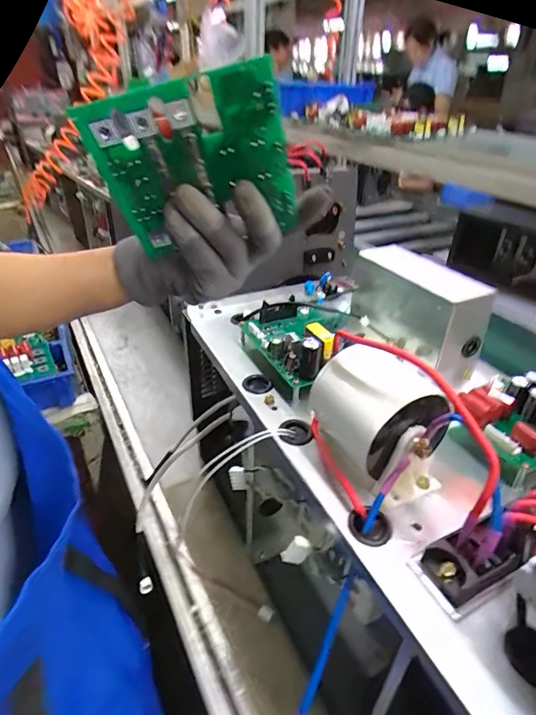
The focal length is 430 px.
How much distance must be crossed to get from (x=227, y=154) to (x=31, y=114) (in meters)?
2.631

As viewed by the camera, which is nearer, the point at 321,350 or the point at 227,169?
the point at 227,169

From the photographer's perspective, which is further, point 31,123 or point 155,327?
point 31,123

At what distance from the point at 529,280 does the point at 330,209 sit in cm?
83.6

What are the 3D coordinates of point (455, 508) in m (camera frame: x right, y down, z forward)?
(0.133, 0.107, 0.305)

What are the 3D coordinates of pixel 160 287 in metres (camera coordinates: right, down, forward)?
(-0.086, -0.056, 0.345)

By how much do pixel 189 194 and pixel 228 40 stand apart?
1.836 meters

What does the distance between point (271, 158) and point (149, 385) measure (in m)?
0.623

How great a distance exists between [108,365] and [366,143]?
77.6 cm

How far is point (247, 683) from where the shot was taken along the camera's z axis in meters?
0.429

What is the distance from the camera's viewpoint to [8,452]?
25.0 centimetres

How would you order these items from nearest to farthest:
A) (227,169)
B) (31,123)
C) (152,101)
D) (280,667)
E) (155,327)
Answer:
1. (152,101)
2. (227,169)
3. (280,667)
4. (155,327)
5. (31,123)

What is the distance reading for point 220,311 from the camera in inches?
21.65

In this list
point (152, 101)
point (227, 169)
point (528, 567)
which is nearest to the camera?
point (528, 567)

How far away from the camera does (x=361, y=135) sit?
3.390ft

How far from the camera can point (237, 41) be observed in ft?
5.444

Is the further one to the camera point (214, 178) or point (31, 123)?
point (31, 123)

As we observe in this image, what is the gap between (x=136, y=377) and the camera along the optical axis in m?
0.852

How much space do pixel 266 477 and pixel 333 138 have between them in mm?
887

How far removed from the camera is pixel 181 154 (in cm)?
27.6

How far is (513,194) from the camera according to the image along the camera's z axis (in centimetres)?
71.9

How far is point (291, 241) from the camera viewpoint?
0.668 meters

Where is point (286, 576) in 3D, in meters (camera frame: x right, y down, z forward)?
(0.022, 0.258, 0.506)
